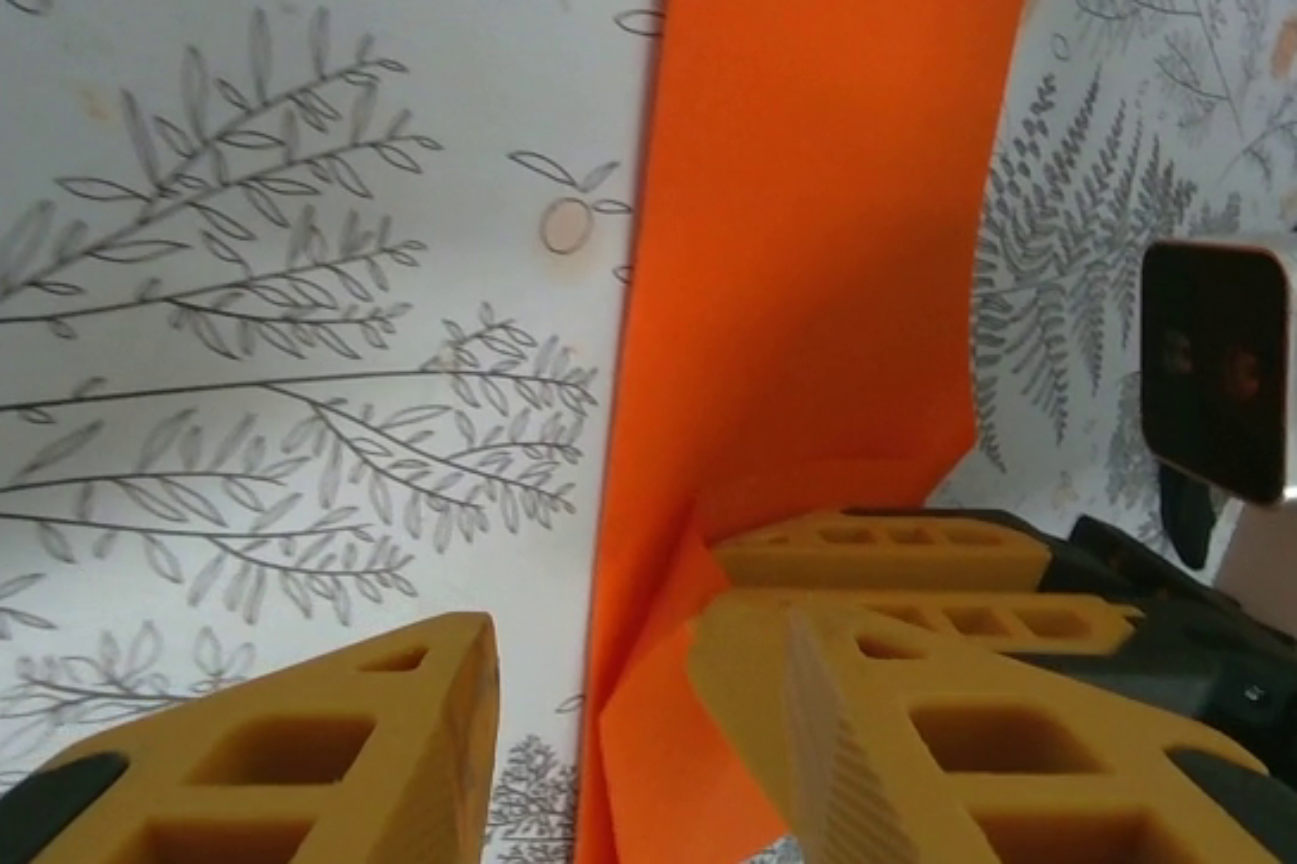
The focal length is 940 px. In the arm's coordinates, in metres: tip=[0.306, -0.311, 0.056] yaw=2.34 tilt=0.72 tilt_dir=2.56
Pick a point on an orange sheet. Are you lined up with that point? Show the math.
Orange sheet: at (838, 34)
Where the gripper would land if it went straight down: (419, 487)
Gap right in the image: about 0.081 m
Gap up in the image: about 0.056 m
Image right, in the arm's axes = (cos(yaw), sin(yaw)) = (cos(2.34), sin(2.34)) = (-0.696, 0.718)
Image up, in the arm's axes = (-sin(yaw), cos(yaw)) = (-0.718, -0.696)
Move = gap right * image right + gap up * image up = 0.081 * (-0.696, 0.718) + 0.056 * (-0.718, -0.696) = (-0.097, 0.019) m
New position = tip + move = (0.306, -0.311) + (-0.097, 0.019) = (0.209, -0.292) m
Length of the move = sqrt((-0.097)^2 + 0.019^2) = 0.099 m
Lined up (within 0.02 m)? 0.099 >= 0.02, so no
